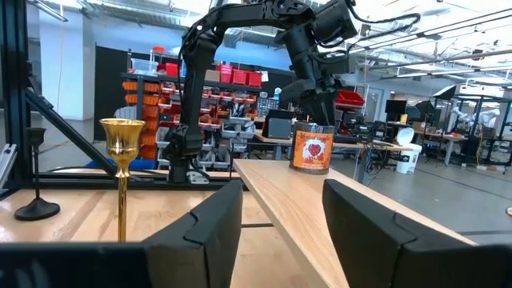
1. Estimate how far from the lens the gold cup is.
20.0 cm.
